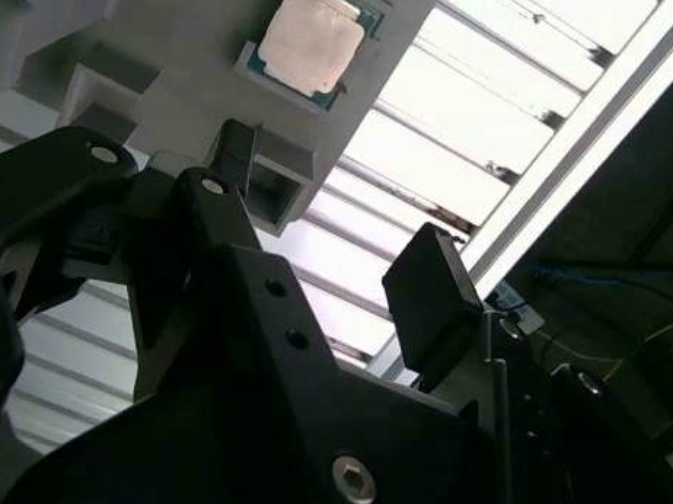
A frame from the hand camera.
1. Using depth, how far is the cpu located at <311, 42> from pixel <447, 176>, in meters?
0.117 m
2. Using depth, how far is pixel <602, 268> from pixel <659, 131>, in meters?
0.310 m
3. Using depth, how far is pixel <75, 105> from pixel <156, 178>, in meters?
0.185 m
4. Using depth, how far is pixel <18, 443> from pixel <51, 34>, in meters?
0.194 m
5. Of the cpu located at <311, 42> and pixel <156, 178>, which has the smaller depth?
pixel <156, 178>
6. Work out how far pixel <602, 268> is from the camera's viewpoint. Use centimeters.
131.5 cm
